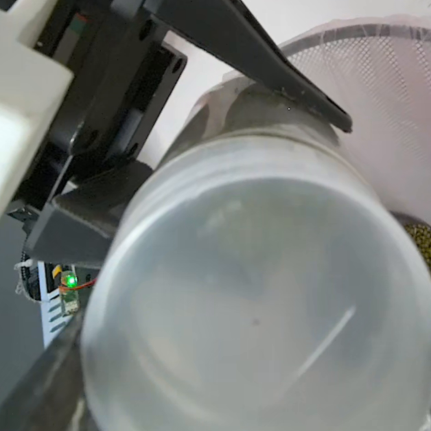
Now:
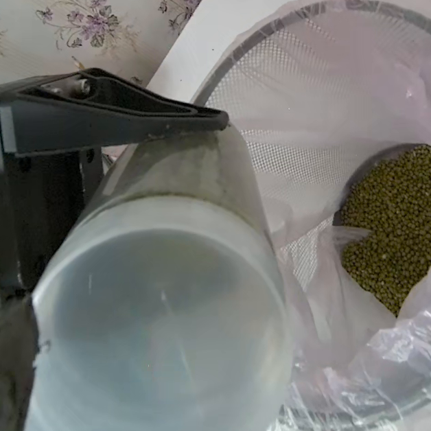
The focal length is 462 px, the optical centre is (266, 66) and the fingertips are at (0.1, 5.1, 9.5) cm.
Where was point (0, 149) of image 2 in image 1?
[140, 0]
